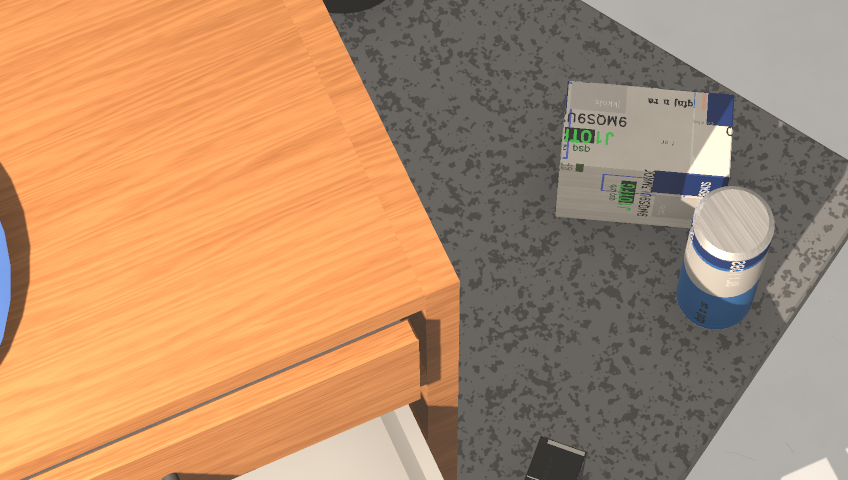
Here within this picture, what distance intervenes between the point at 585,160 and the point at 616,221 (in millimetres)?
94

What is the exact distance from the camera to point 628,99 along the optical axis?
1.707 meters

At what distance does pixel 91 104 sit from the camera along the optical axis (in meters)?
1.200

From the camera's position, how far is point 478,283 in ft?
5.757

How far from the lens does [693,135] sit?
169.6 cm

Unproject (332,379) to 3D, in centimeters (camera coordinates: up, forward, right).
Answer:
(-6.5, 117.1, -4.3)

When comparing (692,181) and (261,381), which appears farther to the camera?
(692,181)

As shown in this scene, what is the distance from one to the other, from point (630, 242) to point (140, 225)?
652mm

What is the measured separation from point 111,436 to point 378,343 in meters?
0.131

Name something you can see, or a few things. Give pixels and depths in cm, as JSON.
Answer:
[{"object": "box", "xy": [642, 153], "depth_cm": 169.1}]

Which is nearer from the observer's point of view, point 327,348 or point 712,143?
point 327,348

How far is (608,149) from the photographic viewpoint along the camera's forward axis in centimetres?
169.2

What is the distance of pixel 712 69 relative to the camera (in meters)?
2.535

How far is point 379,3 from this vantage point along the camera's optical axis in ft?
6.019

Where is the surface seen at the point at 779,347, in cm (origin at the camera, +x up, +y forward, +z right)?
(-10.3, 242.0, 34.2)

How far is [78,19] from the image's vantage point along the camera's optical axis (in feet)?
3.994

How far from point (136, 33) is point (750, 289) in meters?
0.603

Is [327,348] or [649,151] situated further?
[649,151]
